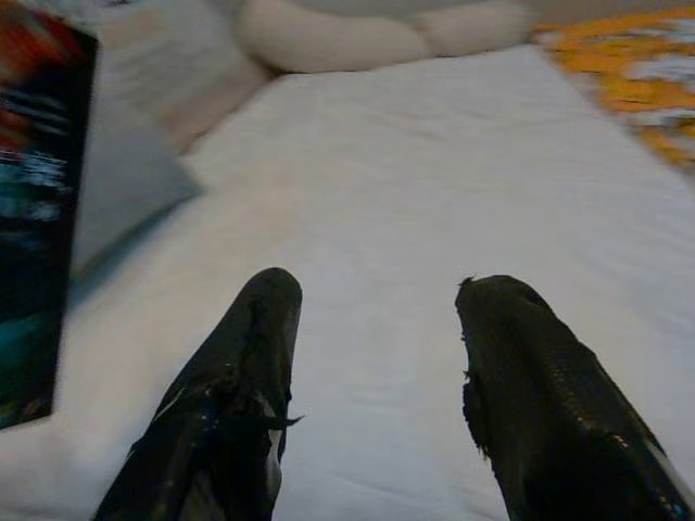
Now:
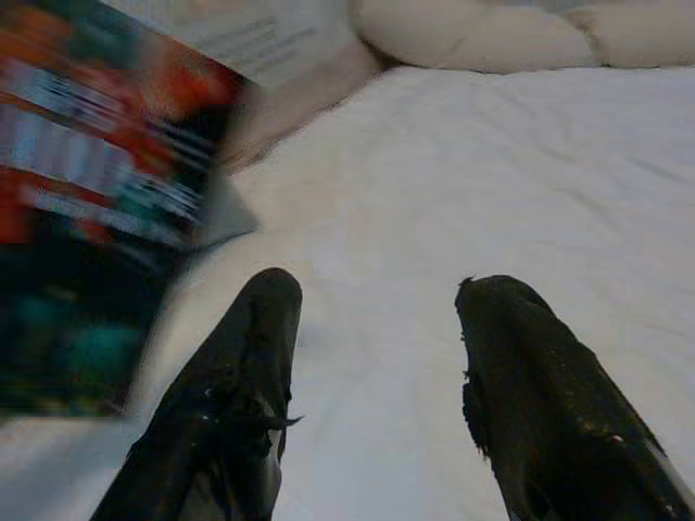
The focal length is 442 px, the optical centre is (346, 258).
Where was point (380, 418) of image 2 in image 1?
[323, 260]
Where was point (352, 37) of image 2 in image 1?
[240, 54]
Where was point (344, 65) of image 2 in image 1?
[239, 76]
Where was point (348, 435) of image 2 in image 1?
[305, 271]
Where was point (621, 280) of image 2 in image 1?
[454, 173]
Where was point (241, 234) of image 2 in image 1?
[194, 197]
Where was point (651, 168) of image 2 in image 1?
[471, 114]
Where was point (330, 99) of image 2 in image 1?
[233, 103]
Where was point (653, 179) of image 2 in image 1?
[472, 120]
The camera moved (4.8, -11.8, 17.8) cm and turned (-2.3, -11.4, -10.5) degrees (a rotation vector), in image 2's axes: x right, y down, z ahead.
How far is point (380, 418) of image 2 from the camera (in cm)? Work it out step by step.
Match in image 1: (323, 260)
Lens distortion: small
With the camera's turn undone = (323, 260) rotated by (2.3, 11.4, 10.5) degrees = (413, 246)
Shift in y = 246 − 418 = -172 px
Pixels from centre = 246 − 258 = -12 px
Depth = (focal length × move down − pixels from centre × move ahead) / shift = (442 × (-11.8) − (-12) × 17.8) / (-172) = (-5215.6 − (-213.6)) / (-172) = -5002 / (-172) = 29.1 cm
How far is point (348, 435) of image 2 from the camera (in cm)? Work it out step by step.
Match in image 1: (305, 271)
Lens distortion: small
With the camera's turn undone = (305, 271) rotated by (2.3, 11.4, 10.5) degrees = (393, 254)
Shift in y = 254 − 435 = -181 px
Pixels from centre = 254 − 258 = -4 px
Depth = (focal length × move down − pixels from centre × move ahead) / shift = (442 × (-11.8) − (-4) × 17.8) / (-181) = (-5215.6 − (-71.2)) / (-181) = -5144.4 / (-181) = 28.4 cm
